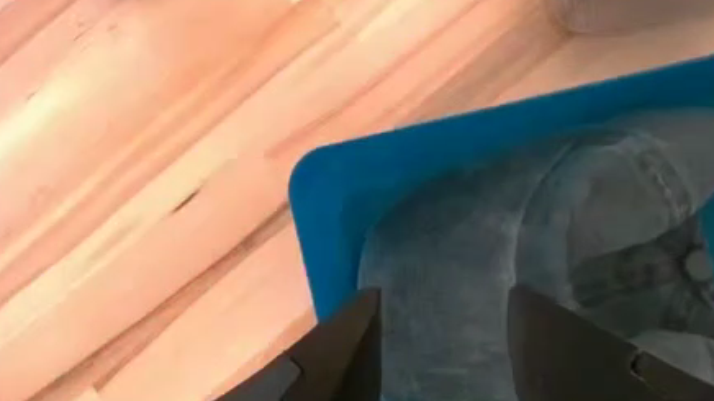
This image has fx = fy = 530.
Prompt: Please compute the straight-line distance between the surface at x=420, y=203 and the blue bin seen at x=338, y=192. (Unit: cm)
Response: 4.1 centimeters

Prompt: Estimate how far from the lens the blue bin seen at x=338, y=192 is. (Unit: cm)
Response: 26.3 centimeters

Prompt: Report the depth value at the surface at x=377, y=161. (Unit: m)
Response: 0.251 meters

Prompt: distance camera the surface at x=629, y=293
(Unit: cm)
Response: 26.3 centimeters

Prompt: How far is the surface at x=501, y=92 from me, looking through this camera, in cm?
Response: 29.5 centimeters

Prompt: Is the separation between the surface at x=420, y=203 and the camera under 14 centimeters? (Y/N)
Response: N

